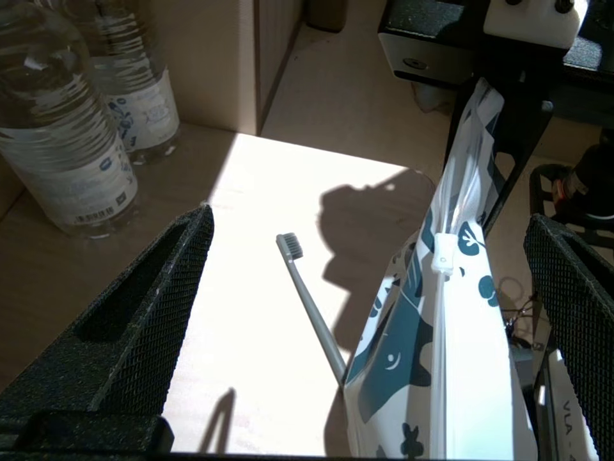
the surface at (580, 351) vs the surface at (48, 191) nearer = the surface at (580, 351)
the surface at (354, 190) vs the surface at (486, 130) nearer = the surface at (486, 130)
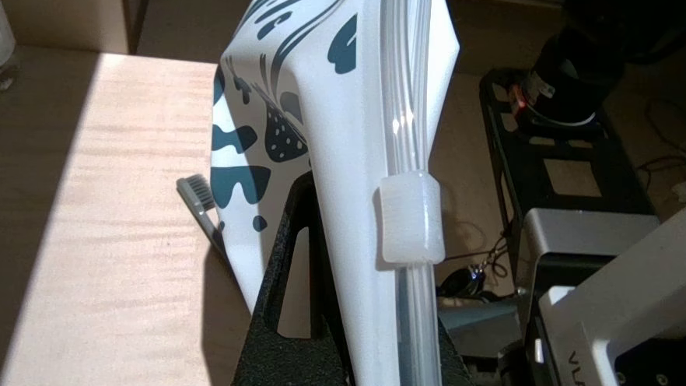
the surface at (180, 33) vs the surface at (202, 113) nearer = the surface at (202, 113)
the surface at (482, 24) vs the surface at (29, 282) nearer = the surface at (29, 282)
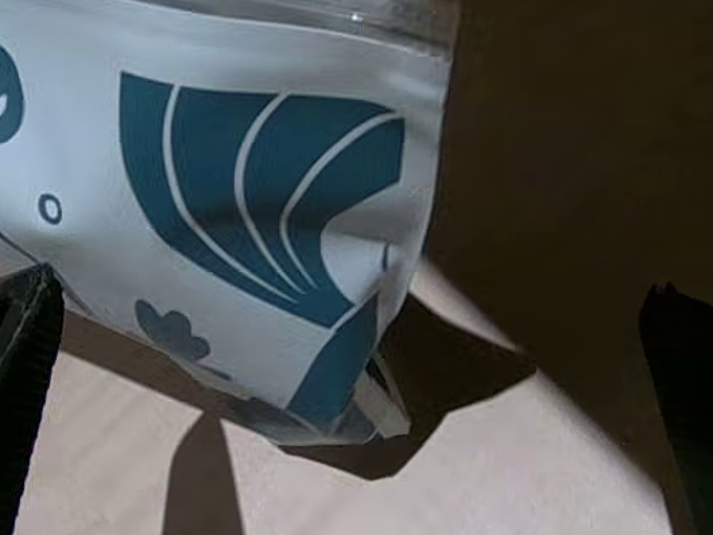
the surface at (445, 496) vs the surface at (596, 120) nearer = the surface at (445, 496)
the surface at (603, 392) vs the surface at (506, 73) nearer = the surface at (603, 392)
